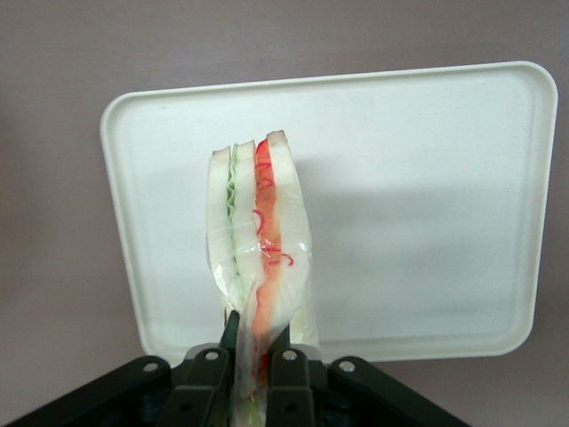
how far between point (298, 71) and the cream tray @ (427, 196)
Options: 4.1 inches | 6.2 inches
6.2 inches

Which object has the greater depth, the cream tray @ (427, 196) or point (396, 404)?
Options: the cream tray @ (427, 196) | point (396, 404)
the cream tray @ (427, 196)

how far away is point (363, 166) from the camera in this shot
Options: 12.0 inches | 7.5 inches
12.0 inches

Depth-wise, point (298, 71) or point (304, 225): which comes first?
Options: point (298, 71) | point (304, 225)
point (304, 225)

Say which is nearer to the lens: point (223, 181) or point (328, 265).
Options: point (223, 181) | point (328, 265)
point (223, 181)

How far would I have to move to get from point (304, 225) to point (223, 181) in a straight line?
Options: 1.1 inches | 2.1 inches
2.1 inches

